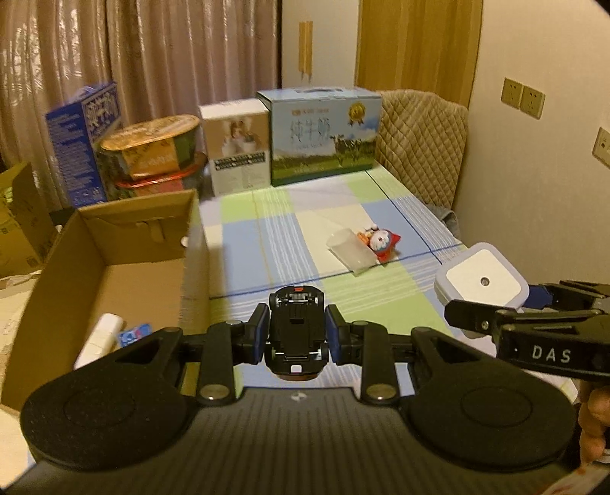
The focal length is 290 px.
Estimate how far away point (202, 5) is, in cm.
97.2
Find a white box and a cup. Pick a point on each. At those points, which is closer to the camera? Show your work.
White box: pixel (236, 128), depth ≈ 52.2 cm
Cup: pixel (344, 243), depth ≈ 46.8 cm
Comparison: 46.8 < 52.2
Answer: cup
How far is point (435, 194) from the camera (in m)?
0.93
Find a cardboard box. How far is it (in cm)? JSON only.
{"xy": [323, 129], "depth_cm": 58.9}
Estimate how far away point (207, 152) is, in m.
0.54
